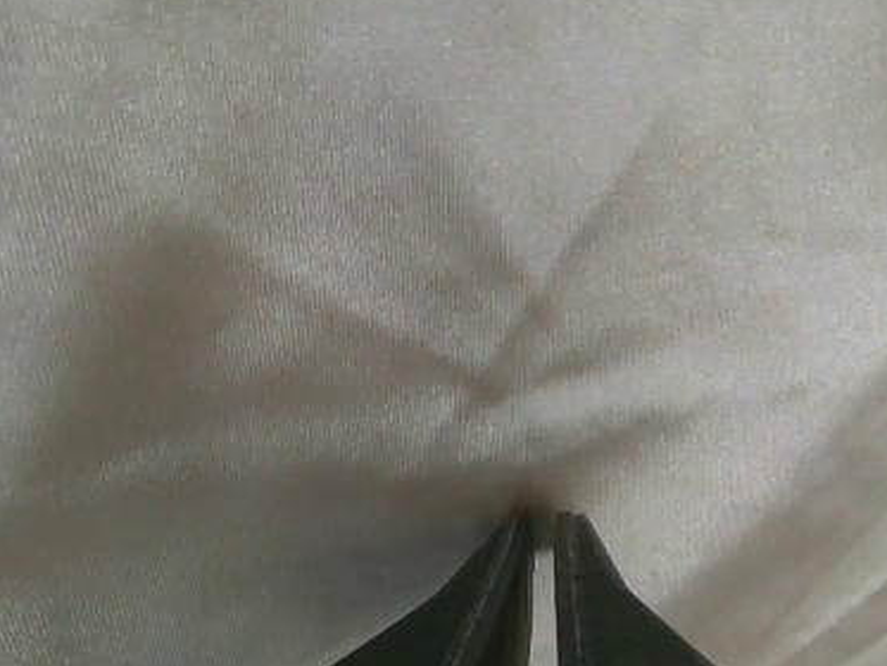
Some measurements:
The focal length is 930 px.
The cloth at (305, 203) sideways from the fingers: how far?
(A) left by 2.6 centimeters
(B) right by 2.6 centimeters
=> A
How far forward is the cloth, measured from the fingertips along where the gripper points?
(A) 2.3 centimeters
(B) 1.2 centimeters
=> B
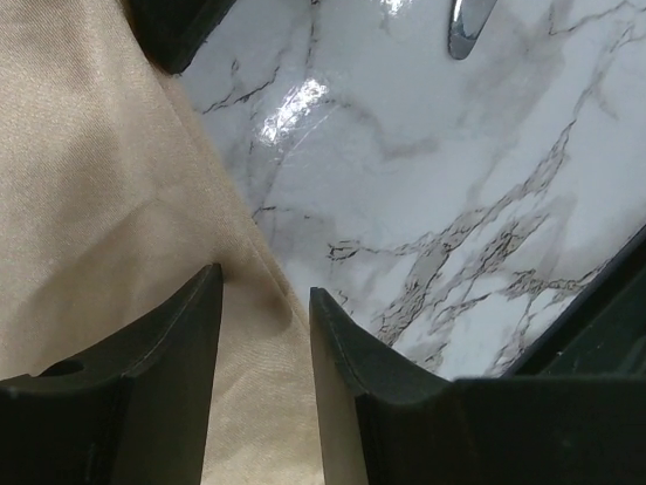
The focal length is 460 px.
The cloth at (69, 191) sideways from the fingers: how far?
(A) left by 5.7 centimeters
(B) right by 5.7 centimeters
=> A
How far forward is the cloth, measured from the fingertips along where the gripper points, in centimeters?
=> 1.7 centimeters.
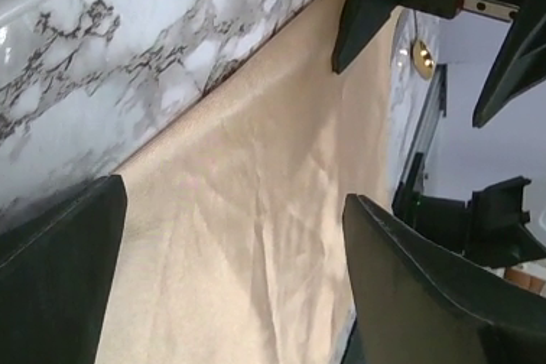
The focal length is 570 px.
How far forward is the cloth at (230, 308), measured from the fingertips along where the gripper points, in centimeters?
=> 1.5 centimeters.
